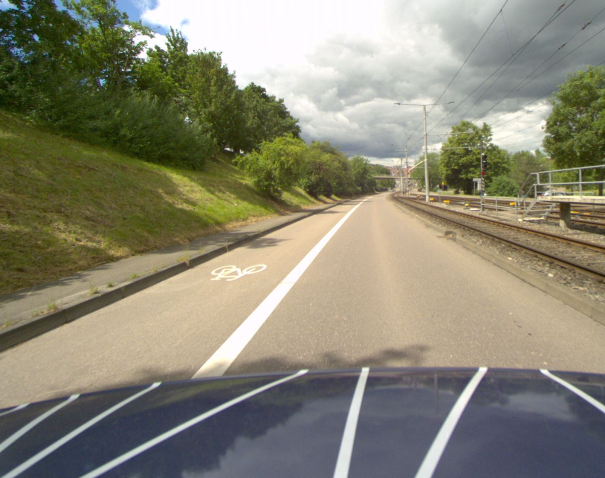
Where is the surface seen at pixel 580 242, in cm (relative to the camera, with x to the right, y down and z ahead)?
(766, 17, 841)

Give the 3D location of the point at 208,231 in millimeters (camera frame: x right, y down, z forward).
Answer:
(-3137, -349, 13217)

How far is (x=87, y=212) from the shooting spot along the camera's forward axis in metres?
10.1

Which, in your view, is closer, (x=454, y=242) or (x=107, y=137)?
(x=454, y=242)

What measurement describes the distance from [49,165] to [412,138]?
32.1m

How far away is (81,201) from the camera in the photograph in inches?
411

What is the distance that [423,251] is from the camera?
8769mm

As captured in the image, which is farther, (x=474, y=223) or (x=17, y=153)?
(x=474, y=223)

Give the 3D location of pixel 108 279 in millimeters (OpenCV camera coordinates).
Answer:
(-3452, 688, 7389)

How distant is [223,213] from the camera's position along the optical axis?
626 inches

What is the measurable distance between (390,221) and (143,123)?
13.3 meters

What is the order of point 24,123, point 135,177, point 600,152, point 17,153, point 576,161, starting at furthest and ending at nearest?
point 576,161
point 600,152
point 24,123
point 135,177
point 17,153

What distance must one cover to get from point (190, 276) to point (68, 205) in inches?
168

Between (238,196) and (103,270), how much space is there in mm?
12595

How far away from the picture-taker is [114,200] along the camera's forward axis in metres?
11.4

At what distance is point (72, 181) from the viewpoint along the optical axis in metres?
11.1

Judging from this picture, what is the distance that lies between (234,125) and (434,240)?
25.3m

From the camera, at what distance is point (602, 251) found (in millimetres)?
6649

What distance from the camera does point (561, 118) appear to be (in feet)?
76.5

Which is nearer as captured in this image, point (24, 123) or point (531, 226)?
point (531, 226)

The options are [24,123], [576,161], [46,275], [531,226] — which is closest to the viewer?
[46,275]

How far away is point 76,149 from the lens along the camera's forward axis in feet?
49.0

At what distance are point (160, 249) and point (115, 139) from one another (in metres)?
10.8
